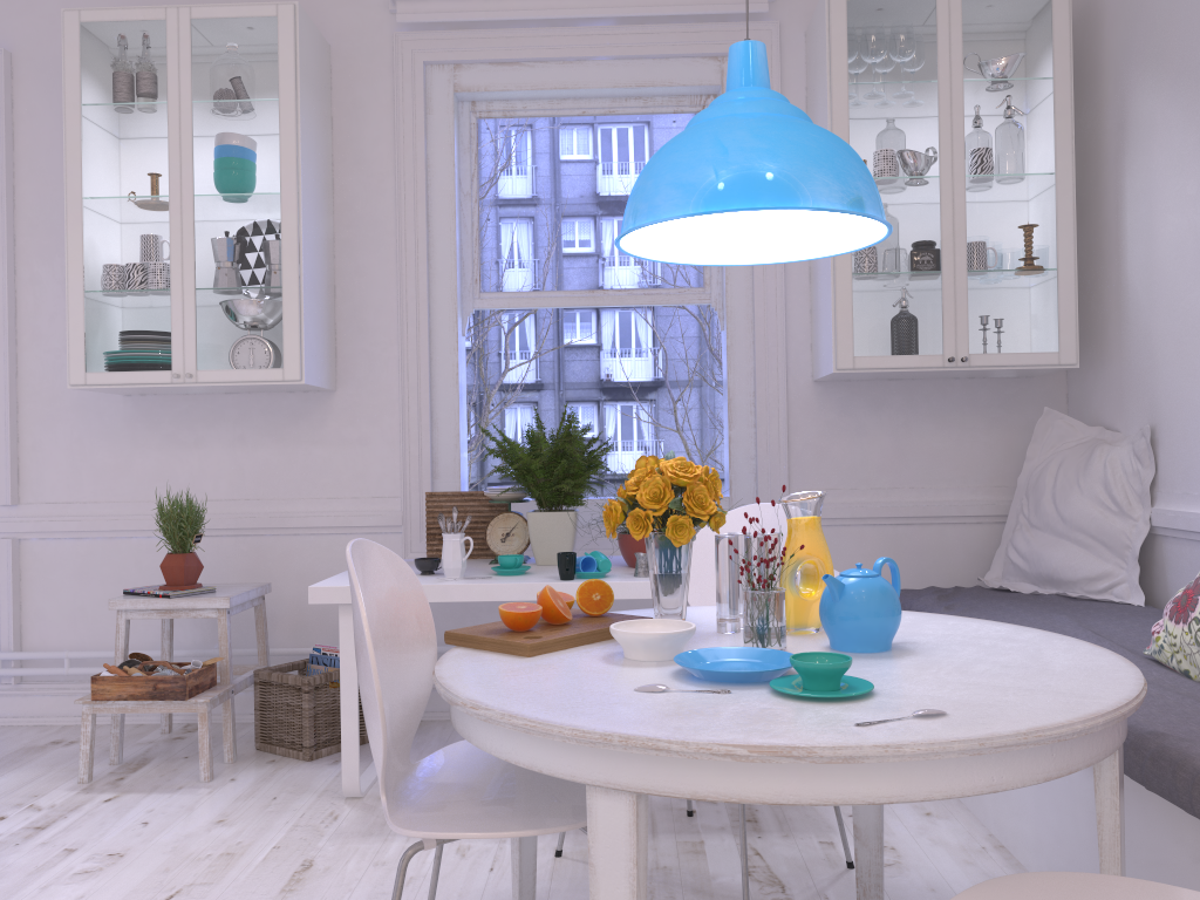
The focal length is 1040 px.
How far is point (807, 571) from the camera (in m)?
1.933
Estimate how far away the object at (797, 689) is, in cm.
148.5
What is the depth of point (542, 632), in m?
1.964
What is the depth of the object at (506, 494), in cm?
352.2
